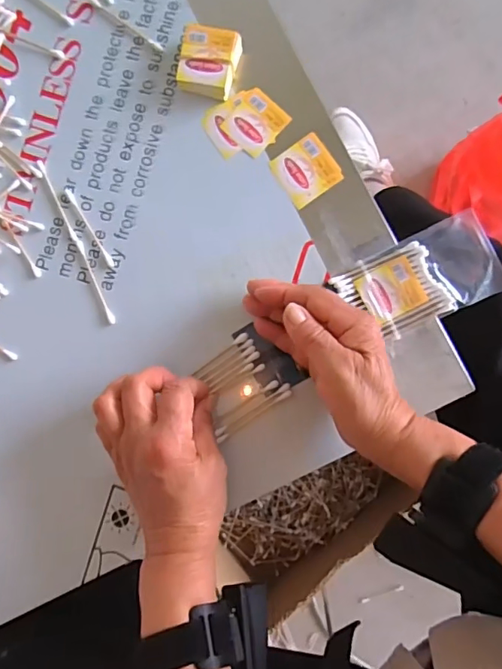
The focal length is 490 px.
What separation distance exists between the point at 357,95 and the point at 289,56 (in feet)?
1.649

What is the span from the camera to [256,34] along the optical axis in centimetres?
39.7

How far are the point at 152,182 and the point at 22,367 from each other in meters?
0.185

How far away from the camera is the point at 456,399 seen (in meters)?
0.379

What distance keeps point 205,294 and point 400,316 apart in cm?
15.5

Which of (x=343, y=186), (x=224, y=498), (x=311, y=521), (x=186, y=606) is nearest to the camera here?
(x=186, y=606)

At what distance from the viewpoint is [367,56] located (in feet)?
2.719

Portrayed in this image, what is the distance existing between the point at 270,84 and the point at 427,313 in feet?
0.725

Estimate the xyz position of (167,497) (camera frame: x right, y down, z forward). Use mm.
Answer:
(-54, 105, 320)

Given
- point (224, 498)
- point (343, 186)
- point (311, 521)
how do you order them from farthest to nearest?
point (311, 521) → point (343, 186) → point (224, 498)

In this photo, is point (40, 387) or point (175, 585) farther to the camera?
point (40, 387)

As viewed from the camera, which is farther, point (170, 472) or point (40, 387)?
point (40, 387)

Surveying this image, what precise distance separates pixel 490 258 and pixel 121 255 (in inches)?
11.36

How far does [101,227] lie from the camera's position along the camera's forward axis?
40.3cm

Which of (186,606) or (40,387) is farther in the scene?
(40,387)

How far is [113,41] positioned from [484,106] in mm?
670

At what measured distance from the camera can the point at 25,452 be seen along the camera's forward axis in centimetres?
40.3

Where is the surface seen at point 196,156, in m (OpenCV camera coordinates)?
(-0.044, -0.144, 0.399)

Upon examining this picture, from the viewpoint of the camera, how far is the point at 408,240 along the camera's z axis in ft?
1.241

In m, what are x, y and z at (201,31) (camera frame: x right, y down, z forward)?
(-0.038, -0.233, 0.379)

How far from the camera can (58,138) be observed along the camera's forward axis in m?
0.407

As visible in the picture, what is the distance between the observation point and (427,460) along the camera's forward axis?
0.298 meters

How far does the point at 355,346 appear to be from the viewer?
12.38 inches
